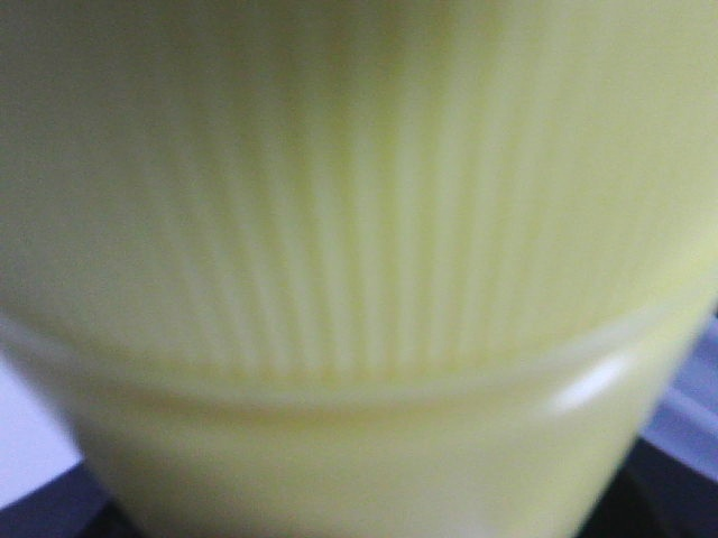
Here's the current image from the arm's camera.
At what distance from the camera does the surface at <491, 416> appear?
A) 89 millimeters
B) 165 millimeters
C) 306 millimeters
A) 89 millimeters
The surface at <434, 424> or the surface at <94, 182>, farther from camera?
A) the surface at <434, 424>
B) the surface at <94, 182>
A) the surface at <434, 424>
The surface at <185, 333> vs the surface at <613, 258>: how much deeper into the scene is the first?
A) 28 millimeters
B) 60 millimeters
A) 28 millimeters
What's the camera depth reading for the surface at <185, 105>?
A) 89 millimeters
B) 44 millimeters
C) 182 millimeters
A) 89 millimeters
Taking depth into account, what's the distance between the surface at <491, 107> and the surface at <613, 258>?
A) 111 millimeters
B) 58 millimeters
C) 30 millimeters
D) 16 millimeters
C) 30 millimeters
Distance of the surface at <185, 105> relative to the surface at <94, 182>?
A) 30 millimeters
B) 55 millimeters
A) 30 millimeters
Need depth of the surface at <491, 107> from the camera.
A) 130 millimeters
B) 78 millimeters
B) 78 millimeters
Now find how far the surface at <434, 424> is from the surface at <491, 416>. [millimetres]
11 millimeters.
